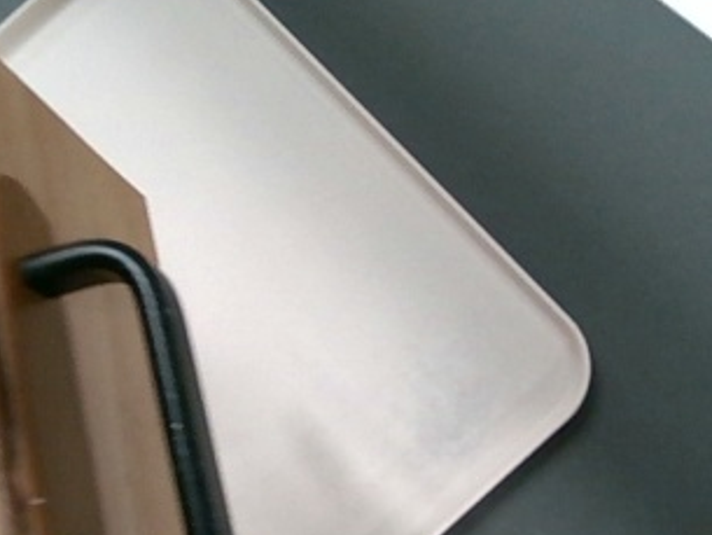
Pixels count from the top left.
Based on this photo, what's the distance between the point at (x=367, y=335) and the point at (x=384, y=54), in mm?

155 millimetres

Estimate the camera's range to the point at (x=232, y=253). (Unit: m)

0.482 metres

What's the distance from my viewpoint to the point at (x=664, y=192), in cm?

44.7 centimetres

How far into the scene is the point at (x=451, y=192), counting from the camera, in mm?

468 millimetres

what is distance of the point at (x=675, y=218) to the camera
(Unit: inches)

17.4 inches

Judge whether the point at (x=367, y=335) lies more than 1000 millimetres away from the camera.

nope

